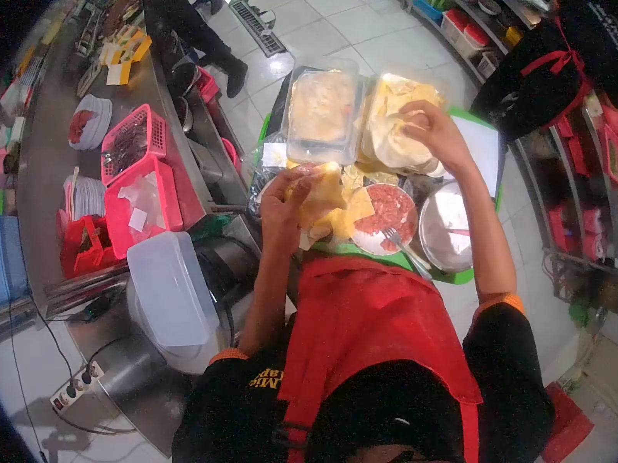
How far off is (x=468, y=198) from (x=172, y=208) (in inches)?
26.52

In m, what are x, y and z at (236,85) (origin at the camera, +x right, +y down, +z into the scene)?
(-0.540, -1.054, 1.417)

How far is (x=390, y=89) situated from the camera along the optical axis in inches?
17.67

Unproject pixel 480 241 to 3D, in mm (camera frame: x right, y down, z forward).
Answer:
(271, 14, 304)

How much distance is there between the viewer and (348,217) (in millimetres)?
569

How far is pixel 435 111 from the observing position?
0.309 metres

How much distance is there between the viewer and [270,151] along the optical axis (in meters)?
0.593

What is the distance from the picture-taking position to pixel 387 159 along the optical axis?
1.235ft

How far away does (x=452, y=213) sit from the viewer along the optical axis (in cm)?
55.7

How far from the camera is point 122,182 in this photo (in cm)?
58.2

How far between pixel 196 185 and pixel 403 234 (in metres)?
0.600

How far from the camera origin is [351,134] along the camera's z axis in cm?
51.3

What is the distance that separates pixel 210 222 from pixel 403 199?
0.822 m

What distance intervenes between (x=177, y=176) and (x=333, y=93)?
1.635ft

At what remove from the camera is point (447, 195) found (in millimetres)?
546

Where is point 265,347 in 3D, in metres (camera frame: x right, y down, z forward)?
(-0.077, 0.198, 0.369)

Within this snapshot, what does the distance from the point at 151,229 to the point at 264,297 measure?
0.558 meters
